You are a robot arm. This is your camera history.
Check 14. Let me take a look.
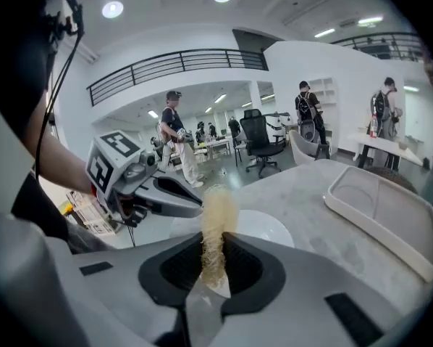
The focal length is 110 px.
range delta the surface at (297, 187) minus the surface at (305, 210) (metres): 0.071
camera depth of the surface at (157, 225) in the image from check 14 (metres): 1.297
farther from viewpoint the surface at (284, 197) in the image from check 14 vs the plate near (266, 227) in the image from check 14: surface at (284, 197) in the image from check 14
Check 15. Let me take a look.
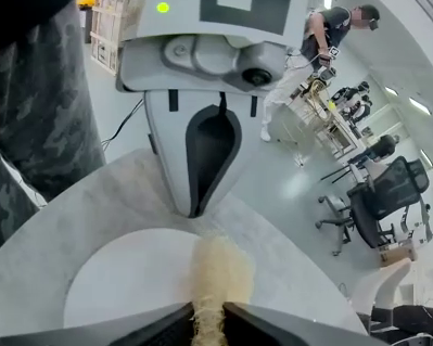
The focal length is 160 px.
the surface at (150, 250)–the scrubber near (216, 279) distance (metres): 0.060
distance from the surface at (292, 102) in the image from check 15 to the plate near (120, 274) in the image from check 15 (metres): 3.551
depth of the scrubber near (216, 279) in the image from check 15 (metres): 0.098
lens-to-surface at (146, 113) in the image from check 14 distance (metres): 3.171
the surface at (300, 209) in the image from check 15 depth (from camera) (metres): 1.471
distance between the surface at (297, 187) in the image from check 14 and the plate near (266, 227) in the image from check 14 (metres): 0.159
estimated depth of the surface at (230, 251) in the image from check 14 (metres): 0.084
